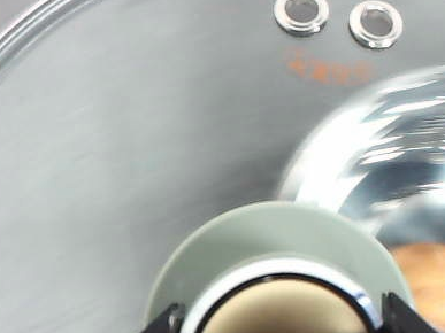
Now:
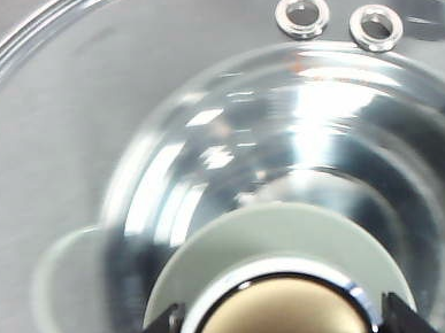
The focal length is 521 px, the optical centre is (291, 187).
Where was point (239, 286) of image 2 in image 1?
moved
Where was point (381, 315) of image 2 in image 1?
on the gripper
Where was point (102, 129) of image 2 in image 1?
[241, 118]
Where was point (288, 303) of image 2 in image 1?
moved
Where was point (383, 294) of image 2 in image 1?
on the gripper
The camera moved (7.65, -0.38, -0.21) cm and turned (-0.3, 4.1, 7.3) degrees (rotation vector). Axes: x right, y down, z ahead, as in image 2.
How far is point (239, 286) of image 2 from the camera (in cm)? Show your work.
Match in image 1: it moved, so can't triangulate
Estimated depth ≈ 8.8 cm
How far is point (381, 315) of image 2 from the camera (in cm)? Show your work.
Match in image 1: it moves with the camera, so can't triangulate
Estimated depth ≈ 9.9 cm
